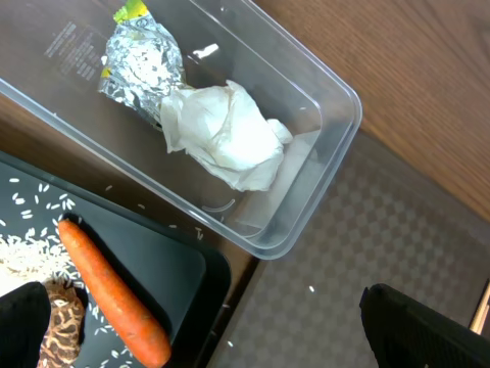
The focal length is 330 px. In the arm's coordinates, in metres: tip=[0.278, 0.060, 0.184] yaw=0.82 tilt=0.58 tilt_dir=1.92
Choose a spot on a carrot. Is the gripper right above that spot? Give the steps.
Carrot: pixel (141, 332)
Spot straight below the gripper: (142, 234)
Gap right in the image ≈ -0.002 m
Gap up in the image ≈ -0.071 m
Image right, in the arm's axes = (cos(yaw), sin(yaw)) = (cos(0.82), sin(0.82)) = (0.682, 0.731)
Image up, in the arm's axes = (-sin(yaw), cos(yaw)) = (-0.731, 0.682)
Move = gap right × image right + gap up × image up = -0.002 × (0.682, 0.731) + (-0.071) × (-0.731, 0.682) = (0.051, -0.050) m
Goal = tip + move = (0.278, 0.060) + (0.051, -0.050) = (0.329, 0.010) m
Length of the move = √(0.051² + (-0.050)²) = 0.071 m
Lined up (within 0.02 m)? 0.071 ≥ 0.02, so no
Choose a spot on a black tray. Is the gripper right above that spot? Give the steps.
Black tray: pixel (143, 244)
Spot straight below the gripper: (142, 234)
Gap right in the image ≈ 0.000 m
Gap up in the image ≈ -0.008 m
Image right, in the arm's axes = (cos(yaw), sin(yaw)) = (cos(0.82), sin(0.82)) = (0.682, 0.731)
Image up, in the arm's axes = (-sin(yaw), cos(yaw)) = (-0.731, 0.682)
Move = gap right × image right + gap up × image up = 0.000 × (0.682, 0.731) + (-0.008) × (-0.731, 0.682) = (0.006, -0.005) m
Goal = tip + move = (0.278, 0.060) + (0.006, -0.005) = (0.284, 0.055) m
Length of the move = √(0.006² + (-0.005)²) = 0.008 m
Lined up (within 0.02 m)? 0.008 < 0.02, so yes
